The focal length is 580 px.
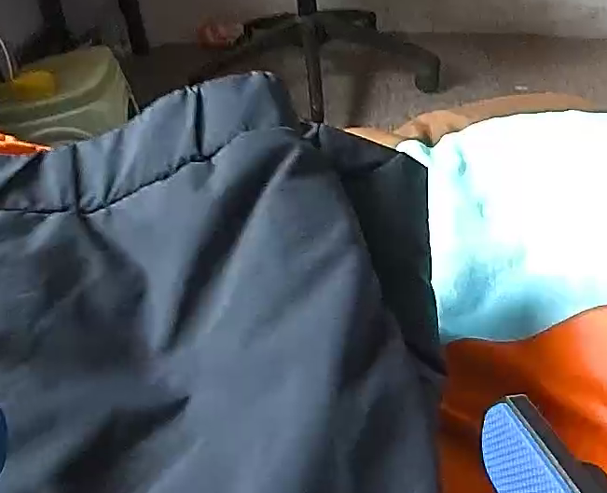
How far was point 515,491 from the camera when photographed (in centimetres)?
9.8

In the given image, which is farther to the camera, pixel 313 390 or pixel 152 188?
pixel 152 188

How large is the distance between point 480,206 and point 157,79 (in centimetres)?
145.4

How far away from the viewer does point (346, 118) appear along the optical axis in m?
1.345

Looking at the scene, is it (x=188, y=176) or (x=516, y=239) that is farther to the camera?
(x=516, y=239)

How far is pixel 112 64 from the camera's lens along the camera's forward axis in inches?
37.08

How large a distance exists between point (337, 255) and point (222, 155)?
60mm

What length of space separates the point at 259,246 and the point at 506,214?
0.677 ft

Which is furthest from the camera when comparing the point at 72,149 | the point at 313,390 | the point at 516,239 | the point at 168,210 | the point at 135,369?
the point at 516,239

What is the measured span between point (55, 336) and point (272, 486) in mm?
82

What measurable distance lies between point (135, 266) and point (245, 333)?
51 mm

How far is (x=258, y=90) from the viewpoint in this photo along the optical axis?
0.707 ft

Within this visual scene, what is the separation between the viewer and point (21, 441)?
0.430 feet

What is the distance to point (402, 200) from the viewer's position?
0.221m

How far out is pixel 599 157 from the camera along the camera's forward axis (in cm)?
34.0

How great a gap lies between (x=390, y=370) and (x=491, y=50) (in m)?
1.626

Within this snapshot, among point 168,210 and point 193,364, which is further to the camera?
point 168,210

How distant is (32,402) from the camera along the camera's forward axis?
141mm

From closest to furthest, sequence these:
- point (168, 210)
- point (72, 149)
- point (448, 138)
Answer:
point (168, 210)
point (72, 149)
point (448, 138)

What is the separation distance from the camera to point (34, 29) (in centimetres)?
164.6

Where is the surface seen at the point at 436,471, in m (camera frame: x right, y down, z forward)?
(0.035, 0.057, 0.134)

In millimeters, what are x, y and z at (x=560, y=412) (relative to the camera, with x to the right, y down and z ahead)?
(121, 77, 238)

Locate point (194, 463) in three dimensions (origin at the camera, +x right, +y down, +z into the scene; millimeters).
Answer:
(-27, 57, 138)
